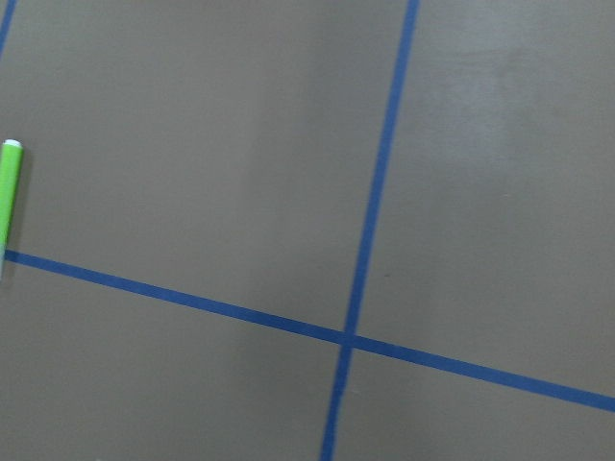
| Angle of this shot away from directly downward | 11 degrees |
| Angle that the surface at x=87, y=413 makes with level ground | 0 degrees |
